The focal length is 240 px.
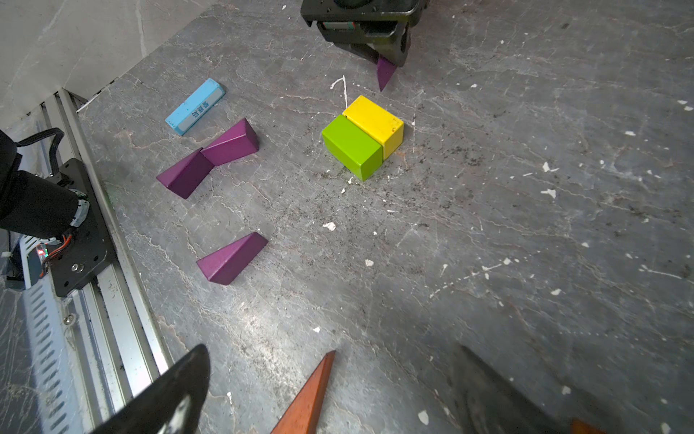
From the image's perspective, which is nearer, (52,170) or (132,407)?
(132,407)

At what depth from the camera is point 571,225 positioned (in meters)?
0.202

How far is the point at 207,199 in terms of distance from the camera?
28.9 centimetres

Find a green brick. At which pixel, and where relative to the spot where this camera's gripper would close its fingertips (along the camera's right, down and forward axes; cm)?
[353,146], offset (1.8, -11.6, 14.3)

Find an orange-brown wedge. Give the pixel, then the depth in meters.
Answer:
[307,398], 0.169 meters

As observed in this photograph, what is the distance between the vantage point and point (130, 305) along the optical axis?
26.1 centimetres

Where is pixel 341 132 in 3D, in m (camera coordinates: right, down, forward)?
(0.007, -0.080, 0.247)

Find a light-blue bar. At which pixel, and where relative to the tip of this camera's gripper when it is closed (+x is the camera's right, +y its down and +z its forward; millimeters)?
(194,105), offset (-193, -194, 239)

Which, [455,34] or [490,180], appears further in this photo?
[455,34]

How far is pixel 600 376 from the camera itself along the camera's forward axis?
0.543 feet

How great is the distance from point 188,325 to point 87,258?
6.24 inches

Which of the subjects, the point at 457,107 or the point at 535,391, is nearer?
the point at 535,391

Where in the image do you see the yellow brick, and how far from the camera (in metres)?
[373, 120], 0.243 metres

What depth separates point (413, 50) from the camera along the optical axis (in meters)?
0.309

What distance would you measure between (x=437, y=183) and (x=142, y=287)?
32.7cm

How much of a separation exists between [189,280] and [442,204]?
0.870 feet

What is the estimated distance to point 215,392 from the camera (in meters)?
0.210

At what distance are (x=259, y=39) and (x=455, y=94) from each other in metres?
0.308

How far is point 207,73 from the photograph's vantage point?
0.379m

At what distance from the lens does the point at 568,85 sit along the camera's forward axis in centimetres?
24.8

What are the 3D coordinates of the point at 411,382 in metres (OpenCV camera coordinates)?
(0.058, 0.117, 0.185)

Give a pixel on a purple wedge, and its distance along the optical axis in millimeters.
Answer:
(384,74), 257 millimeters
